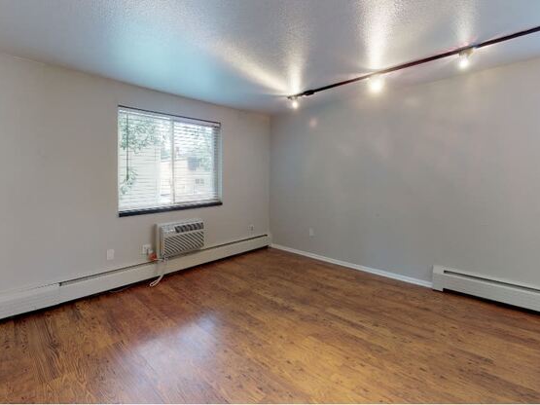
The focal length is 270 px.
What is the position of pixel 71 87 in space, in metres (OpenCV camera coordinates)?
(-2.03, -1.17, 2.59)

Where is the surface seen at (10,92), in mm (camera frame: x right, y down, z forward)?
(-2345, -996, 2256)

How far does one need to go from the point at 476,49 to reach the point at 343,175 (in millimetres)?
1981

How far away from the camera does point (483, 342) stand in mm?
2255

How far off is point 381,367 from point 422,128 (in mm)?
2688

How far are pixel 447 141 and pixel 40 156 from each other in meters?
4.29

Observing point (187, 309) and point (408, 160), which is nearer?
point (187, 309)

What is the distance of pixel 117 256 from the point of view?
303cm

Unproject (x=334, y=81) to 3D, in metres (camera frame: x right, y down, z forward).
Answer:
(0.73, -1.40, 3.15)

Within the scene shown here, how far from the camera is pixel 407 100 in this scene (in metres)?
3.42

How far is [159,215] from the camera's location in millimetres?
3407

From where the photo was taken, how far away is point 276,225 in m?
4.96

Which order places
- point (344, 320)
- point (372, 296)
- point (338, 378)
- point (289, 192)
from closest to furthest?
point (338, 378) < point (344, 320) < point (372, 296) < point (289, 192)

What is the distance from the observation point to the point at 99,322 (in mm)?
2323

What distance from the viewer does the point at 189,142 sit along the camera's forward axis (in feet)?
12.4

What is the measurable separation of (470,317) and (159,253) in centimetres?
339

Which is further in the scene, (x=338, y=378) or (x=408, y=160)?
(x=408, y=160)

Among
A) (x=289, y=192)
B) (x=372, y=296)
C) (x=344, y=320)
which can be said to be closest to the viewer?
(x=344, y=320)

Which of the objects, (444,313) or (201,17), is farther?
(444,313)

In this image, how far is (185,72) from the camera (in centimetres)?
272

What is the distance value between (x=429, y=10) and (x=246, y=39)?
1265 mm

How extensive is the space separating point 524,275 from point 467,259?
46 cm

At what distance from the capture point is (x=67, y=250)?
264cm
